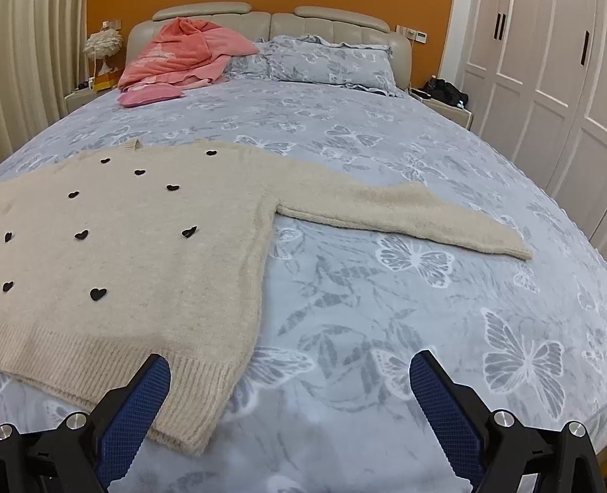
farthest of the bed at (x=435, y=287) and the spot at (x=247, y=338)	the bed at (x=435, y=287)
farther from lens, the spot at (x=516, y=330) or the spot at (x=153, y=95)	the spot at (x=153, y=95)
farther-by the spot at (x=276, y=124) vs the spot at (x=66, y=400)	56 centimeters
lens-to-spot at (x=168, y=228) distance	36 centimeters
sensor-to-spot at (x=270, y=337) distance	27 centimeters
